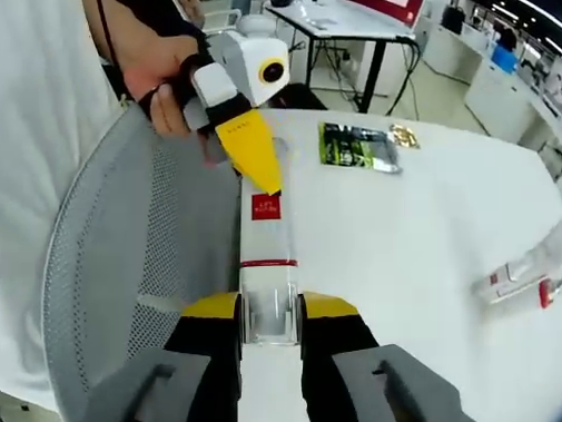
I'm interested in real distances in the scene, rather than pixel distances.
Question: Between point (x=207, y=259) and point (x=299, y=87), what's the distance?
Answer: Best guess: 171.1 cm.

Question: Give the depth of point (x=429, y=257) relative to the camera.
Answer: It's roughly 29.7 cm from the lens.

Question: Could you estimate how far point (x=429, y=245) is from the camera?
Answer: That's 30.7 cm.

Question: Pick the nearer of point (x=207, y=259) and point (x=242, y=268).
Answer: Point (x=242, y=268) is in front.

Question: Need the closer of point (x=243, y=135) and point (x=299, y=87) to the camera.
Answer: Point (x=243, y=135) is nearer the lens.

